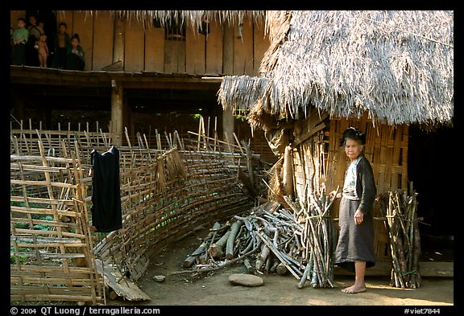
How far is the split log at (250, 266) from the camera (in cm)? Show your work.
Edge pixels: (244, 259), (253, 274)
Actual size ~ 23.3 cm
Size in the image = sqrt((253 - 244)**2 + (274 - 259)**2) = 17 px
Focal length ~ 440 px
Depth = focal length * actual size / size in the image = 440 * 23.3 / 17 = 603.1 cm
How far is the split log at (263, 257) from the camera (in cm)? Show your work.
Edge pixels: (267, 246), (257, 269)
Actual size ~ 33.5 cm
Size in the image = sqrt((267 - 257)**2 + (269 - 246)**2) = 25 px
Depth = focal length * actual size / size in the image = 440 * 33.5 / 25 = 589.6 cm
